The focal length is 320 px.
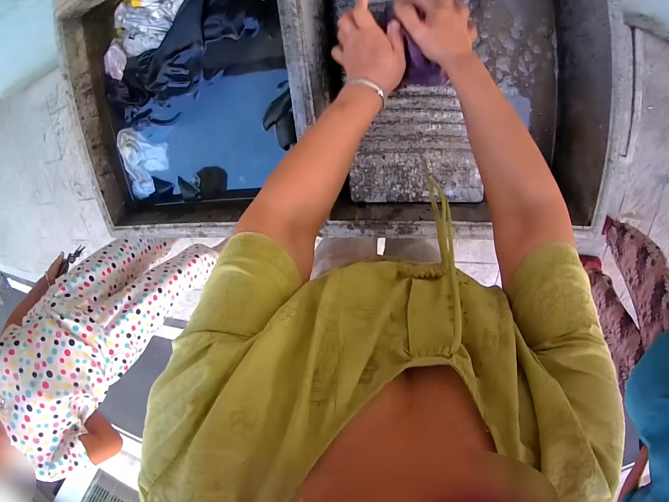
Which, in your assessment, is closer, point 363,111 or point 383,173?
point 363,111

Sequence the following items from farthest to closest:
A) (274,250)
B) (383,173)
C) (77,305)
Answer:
(77,305)
(383,173)
(274,250)

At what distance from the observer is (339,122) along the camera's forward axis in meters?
0.326

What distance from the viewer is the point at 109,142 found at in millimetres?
549

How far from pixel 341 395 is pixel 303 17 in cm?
42.8

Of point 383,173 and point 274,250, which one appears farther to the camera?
point 383,173

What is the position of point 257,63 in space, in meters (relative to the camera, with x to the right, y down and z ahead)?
(-0.125, -0.313, 0.460)

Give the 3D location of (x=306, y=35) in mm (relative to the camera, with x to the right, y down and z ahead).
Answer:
(-32, -286, 357)

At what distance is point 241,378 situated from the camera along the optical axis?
177mm

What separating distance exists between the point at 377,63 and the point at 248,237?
25.4 centimetres

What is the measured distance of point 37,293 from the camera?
703 millimetres

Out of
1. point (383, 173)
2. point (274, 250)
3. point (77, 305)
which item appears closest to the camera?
point (274, 250)

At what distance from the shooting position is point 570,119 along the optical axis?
0.438m

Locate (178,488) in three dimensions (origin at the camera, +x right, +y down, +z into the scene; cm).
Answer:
(-8.5, 13.5, 12.9)

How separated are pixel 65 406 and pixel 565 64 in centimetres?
134.4

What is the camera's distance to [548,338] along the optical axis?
0.204 meters

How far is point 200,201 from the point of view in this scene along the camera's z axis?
0.612 m

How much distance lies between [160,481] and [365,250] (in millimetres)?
638

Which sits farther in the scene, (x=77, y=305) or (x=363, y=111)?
(x=77, y=305)

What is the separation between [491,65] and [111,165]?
2.618 ft

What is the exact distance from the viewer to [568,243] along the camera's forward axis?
0.242m

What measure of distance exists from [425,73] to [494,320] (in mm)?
309

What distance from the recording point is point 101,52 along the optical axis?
0.446m
